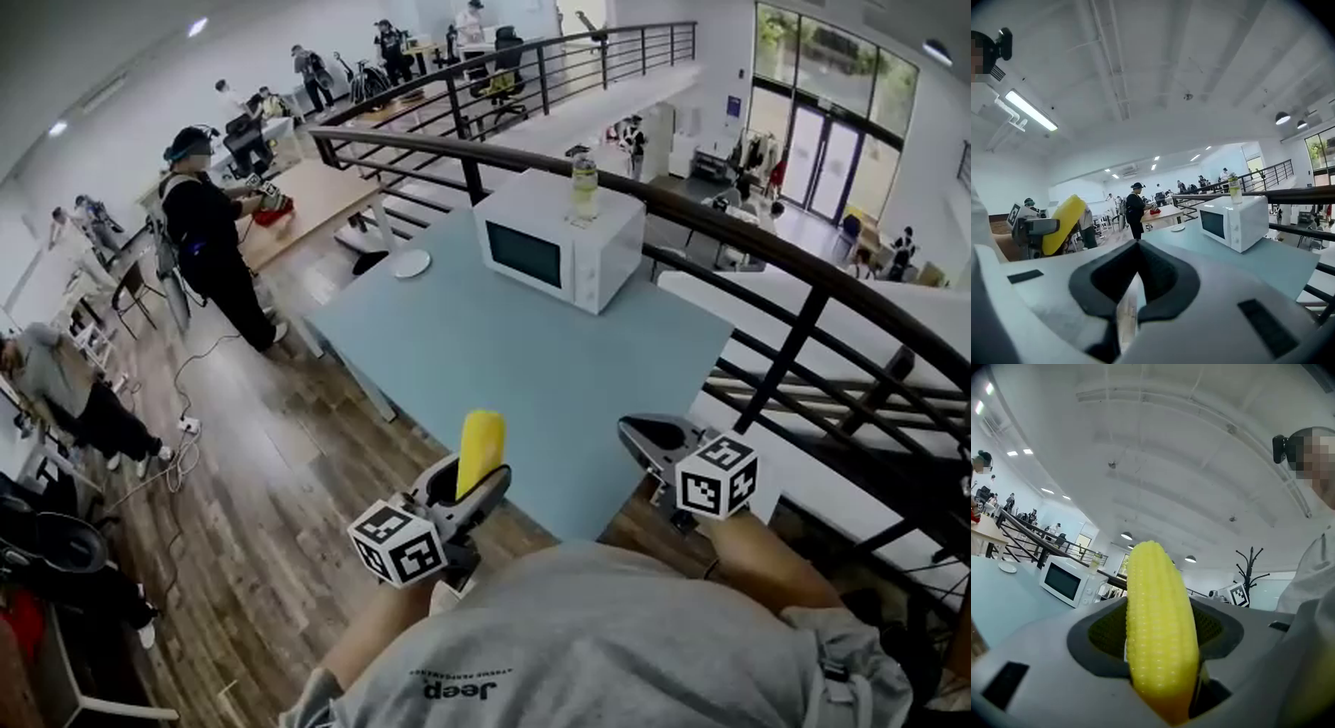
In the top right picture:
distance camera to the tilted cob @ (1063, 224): 0.15 meters
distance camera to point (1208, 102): 2.98 meters
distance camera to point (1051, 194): 2.35 meters
